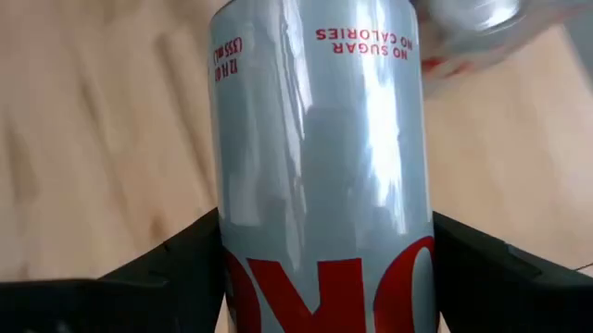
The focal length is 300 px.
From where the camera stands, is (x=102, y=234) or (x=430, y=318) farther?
(x=102, y=234)

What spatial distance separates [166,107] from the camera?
35.5 centimetres

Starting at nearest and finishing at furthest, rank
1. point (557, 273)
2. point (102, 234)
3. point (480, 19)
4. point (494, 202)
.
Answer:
point (557, 273)
point (480, 19)
point (494, 202)
point (102, 234)

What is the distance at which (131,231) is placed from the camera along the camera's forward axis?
34.2 cm

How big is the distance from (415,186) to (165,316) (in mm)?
65

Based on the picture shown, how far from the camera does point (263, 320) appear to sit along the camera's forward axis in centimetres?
7.4

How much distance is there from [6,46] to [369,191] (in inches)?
19.86

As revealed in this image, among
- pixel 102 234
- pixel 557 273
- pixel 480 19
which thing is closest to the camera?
pixel 557 273

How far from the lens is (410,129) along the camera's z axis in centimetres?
7.9

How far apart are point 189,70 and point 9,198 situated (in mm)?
259

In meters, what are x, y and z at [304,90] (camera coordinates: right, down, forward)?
(0.001, -0.018, 0.072)

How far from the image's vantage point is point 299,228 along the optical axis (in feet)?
0.234

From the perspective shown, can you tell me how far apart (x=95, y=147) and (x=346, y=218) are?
38.1cm

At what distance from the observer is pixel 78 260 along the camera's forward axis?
0.341 m

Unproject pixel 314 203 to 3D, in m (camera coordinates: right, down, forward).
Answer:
(0.003, 0.009, 0.071)

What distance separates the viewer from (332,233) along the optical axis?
0.232ft

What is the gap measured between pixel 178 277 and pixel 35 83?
44.0 centimetres

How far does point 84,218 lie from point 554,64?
534 mm

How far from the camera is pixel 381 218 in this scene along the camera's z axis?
2.86 inches

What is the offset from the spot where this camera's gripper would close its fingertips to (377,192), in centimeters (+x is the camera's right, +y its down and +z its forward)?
(0.8, -1.2, -3.6)

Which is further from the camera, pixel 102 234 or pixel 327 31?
pixel 102 234

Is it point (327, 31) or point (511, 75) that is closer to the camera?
point (327, 31)

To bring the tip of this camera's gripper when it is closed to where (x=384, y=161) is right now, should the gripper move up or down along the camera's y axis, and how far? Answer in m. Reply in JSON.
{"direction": "up", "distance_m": 0.020}

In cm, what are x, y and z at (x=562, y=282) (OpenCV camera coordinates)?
(5.0, 2.2, 5.7)

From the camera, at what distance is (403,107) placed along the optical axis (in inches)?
3.07

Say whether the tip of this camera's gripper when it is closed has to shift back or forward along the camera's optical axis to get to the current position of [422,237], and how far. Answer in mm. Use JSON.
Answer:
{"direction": "back", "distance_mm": 31}

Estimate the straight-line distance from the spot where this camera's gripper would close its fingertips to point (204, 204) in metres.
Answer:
0.265
